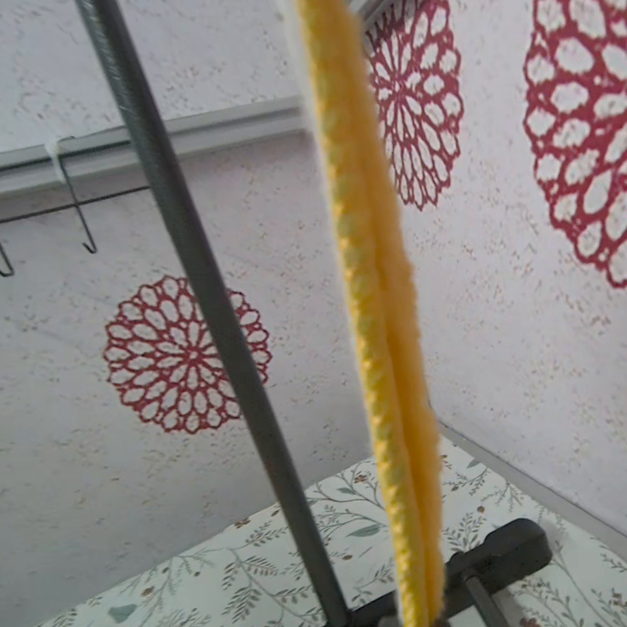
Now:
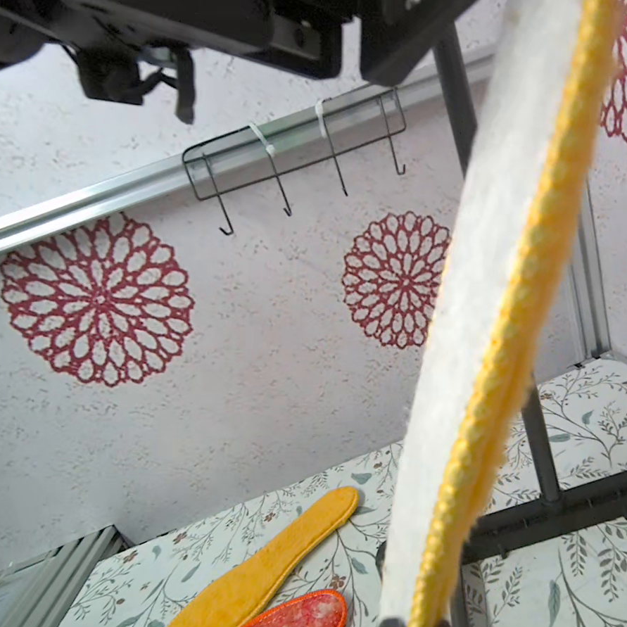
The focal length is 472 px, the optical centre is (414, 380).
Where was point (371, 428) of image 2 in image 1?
[155, 536]
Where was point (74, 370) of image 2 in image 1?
out of view
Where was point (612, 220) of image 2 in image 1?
[417, 288]
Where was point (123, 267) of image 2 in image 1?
out of view
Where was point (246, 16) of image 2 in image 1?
moved
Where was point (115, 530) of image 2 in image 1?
out of view
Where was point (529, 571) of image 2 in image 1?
out of view
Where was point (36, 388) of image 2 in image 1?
out of view
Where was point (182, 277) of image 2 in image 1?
out of view
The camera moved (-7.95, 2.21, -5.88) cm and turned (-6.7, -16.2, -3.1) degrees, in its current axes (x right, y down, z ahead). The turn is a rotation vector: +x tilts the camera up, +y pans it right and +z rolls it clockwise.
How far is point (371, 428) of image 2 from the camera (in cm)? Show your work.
Match in image 1: (155, 536)
Lens distortion: small, but non-square pixels can throw off triangulation
Depth by eye ≈ 69.9 cm
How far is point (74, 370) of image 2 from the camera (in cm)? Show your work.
Match in image 1: out of view, so can't triangulate
Depth by eye ≈ 59.9 cm
